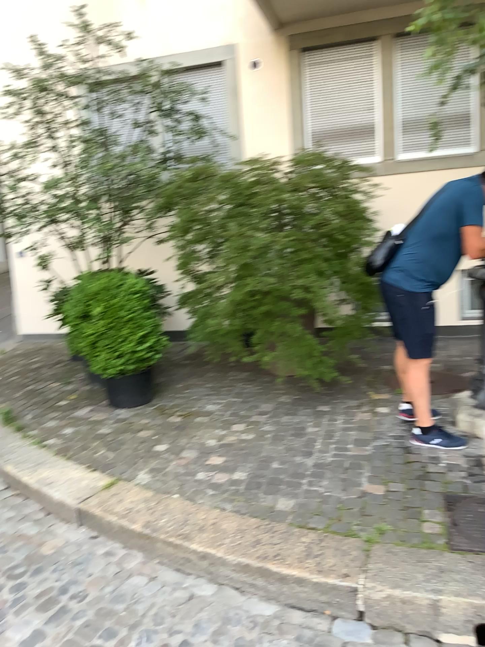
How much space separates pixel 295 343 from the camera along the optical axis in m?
4.12

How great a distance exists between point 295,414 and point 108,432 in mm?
1323

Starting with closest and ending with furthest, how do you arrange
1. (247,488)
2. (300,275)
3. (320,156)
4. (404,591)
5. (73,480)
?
1. (404,591)
2. (247,488)
3. (73,480)
4. (300,275)
5. (320,156)

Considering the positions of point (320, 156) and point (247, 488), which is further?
point (320, 156)

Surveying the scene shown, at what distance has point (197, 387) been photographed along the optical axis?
15.2 ft

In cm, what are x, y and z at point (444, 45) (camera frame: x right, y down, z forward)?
(89, -122, 239)

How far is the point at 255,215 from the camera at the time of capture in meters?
3.96

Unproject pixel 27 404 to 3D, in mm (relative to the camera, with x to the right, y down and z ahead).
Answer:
(-1831, 702, 4582)

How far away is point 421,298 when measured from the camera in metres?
2.97

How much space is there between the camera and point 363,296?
4.11 meters

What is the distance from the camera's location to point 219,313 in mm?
4293

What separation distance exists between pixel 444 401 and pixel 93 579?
2640 millimetres

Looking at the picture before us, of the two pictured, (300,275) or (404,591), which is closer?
(404,591)

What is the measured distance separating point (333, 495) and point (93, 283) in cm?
242

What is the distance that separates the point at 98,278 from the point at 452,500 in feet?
9.60

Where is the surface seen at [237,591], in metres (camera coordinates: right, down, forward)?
(-0.03, 1.14, 2.29)

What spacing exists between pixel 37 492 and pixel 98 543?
2.11 ft

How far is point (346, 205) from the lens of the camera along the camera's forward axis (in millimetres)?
4156

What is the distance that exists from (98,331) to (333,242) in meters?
1.89

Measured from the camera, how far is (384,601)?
209 centimetres

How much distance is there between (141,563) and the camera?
251 centimetres

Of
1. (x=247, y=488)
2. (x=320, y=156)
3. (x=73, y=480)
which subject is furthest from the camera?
(x=320, y=156)

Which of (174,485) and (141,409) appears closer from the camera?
(174,485)
